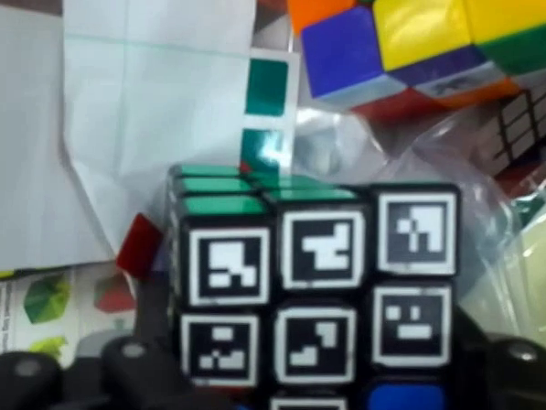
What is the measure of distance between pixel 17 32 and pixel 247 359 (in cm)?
8.5

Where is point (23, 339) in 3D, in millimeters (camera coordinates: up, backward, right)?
(-37, -176, -69)

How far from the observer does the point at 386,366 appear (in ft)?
0.450

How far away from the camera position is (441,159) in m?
0.186

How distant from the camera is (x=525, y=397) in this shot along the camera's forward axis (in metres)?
0.108

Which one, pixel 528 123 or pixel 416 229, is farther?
pixel 528 123

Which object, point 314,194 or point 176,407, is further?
point 314,194

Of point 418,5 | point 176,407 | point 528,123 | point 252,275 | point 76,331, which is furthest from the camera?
point 528,123

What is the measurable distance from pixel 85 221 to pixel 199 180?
0.097ft

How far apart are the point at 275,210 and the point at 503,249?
0.072 m

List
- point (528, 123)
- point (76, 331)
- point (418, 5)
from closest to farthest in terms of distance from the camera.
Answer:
point (418, 5), point (76, 331), point (528, 123)

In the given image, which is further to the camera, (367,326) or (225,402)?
(367,326)

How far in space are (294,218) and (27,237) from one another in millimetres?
63

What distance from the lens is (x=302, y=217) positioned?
131 mm

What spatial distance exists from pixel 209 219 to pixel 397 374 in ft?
0.161

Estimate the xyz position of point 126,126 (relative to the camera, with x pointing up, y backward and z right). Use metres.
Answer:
(0.019, -0.159, -0.035)

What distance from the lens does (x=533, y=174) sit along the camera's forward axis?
17.9cm

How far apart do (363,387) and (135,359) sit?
4.8 cm

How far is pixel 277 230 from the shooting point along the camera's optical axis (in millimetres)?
130

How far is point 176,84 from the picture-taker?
0.166 metres

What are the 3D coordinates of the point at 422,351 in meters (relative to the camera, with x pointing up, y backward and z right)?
(-0.029, -0.138, 0.029)

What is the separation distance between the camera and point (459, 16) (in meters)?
0.148

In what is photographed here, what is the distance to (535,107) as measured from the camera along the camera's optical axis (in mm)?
207
